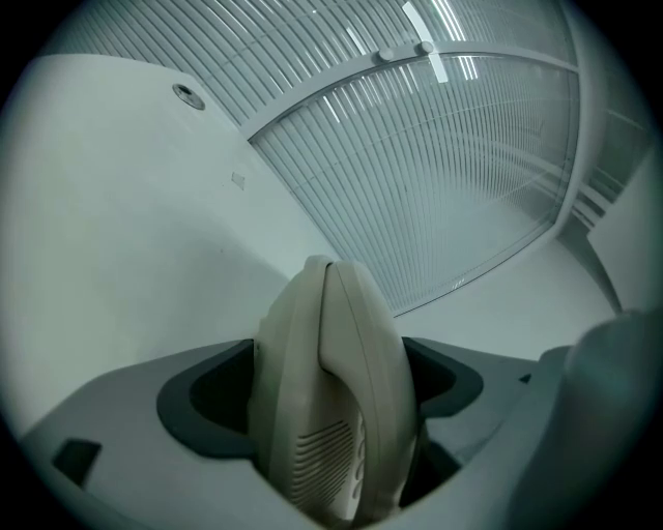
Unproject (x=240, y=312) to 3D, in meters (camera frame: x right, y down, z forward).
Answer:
(-0.075, 0.039, 0.115)

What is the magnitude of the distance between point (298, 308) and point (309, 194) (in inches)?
14.51

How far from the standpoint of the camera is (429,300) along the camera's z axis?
870 millimetres

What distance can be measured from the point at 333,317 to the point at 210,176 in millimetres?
197

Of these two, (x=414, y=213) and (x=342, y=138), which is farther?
(x=414, y=213)

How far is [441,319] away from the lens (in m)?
0.803

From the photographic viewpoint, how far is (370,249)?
0.554 m

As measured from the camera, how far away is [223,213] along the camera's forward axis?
140mm

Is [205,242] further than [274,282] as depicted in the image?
No

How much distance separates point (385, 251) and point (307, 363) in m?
0.544

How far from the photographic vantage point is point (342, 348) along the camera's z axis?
8.0 centimetres

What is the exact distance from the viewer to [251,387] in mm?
94

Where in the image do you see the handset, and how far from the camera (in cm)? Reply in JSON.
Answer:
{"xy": [376, 362], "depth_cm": 7.0}

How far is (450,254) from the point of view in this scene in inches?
24.62

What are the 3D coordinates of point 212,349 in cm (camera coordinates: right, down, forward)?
(-7.7, 5.5, 7.9)

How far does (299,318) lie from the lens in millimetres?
91

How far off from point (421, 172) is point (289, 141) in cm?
35.7

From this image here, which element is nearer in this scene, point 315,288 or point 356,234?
point 315,288
